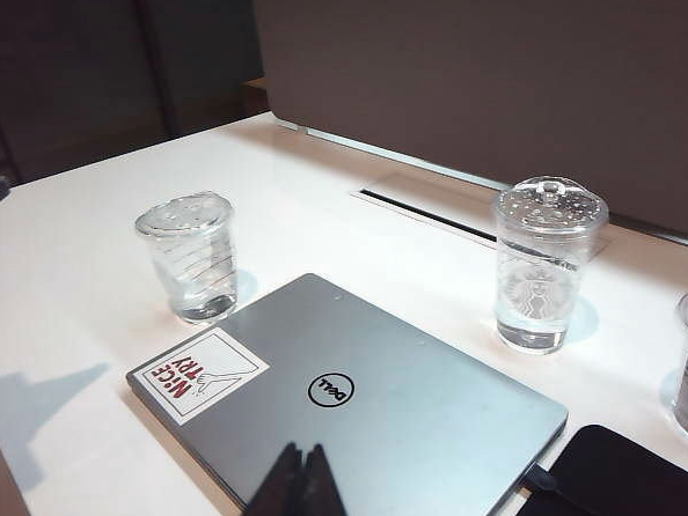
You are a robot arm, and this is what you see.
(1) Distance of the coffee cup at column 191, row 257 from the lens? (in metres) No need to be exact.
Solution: 0.54 metres
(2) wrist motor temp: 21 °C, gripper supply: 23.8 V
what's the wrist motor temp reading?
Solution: The wrist motor temp is 21 °C.
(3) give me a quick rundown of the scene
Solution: A closed silver laptop with a sticker on its lid sits on a white table, with clear plastic cups around it and a black object at the lower right. A dark panel runs along the back of the table, and the gripper tips show at the bottom edge.
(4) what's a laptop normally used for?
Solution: portable computing, like work or browsing
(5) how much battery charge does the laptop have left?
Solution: can't tell from the photo
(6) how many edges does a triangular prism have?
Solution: A triangular prism has 9 edges.
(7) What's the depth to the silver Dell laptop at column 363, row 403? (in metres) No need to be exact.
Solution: 0.44 metres
